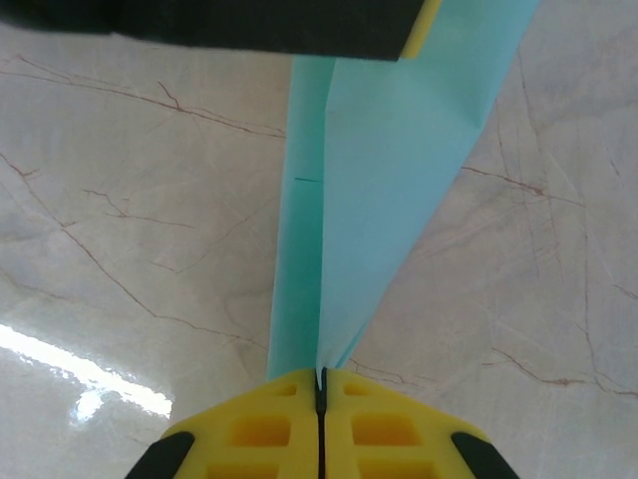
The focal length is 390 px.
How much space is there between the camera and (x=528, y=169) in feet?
0.343

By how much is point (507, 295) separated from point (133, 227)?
0.326ft

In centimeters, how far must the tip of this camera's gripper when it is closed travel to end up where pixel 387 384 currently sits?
2.1

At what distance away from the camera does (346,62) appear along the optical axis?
0.100 metres

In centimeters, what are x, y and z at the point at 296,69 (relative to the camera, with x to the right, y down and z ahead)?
(-0.4, -4.3, 9.7)

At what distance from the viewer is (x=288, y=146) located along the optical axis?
0.322ft

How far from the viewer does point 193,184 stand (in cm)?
9.6

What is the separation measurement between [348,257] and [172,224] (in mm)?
45

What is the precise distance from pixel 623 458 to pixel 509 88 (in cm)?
11.0

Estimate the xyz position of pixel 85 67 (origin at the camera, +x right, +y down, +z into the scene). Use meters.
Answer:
(-0.054, -0.041, 0.092)

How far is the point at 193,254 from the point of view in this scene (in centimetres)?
9.7

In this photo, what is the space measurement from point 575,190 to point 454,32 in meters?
0.054

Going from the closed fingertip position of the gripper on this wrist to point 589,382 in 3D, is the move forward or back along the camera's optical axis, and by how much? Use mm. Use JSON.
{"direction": "forward", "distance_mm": 18}

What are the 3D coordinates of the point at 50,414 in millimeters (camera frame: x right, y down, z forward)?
(-65, 43, 95)

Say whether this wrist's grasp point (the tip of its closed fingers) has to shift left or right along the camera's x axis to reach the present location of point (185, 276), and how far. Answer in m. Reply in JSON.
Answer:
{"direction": "left", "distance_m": 0.033}

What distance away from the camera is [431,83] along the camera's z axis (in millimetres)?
103

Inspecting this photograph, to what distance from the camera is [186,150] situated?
0.095 metres

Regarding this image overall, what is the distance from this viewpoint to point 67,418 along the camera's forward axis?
0.315 ft

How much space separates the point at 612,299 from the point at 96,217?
140 mm

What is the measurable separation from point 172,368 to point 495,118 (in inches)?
4.16

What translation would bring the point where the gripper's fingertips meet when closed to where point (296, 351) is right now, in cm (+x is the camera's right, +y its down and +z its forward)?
(-0.6, -0.6, 0.8)

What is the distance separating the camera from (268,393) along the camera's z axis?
7.6 cm
